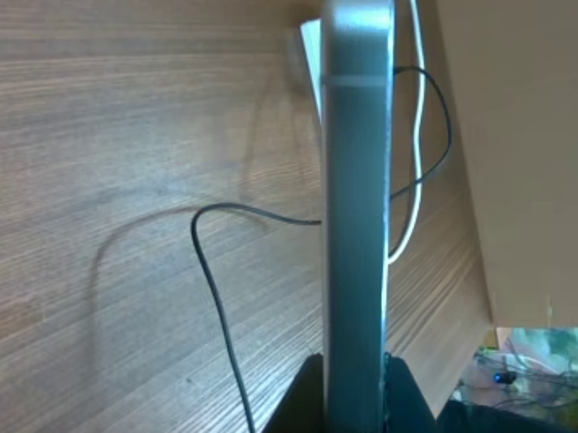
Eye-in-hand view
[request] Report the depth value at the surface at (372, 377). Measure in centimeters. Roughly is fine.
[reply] Approx. 7 cm.
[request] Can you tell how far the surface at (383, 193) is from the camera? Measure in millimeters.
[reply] Approx. 67 mm.
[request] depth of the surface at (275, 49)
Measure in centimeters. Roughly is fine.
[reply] Approx. 53 cm.
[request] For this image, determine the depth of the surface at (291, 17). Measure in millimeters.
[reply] Approx. 559 mm.
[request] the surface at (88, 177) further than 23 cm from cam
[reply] Yep.
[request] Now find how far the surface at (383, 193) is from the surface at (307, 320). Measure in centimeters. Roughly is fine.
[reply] Approx. 49 cm.
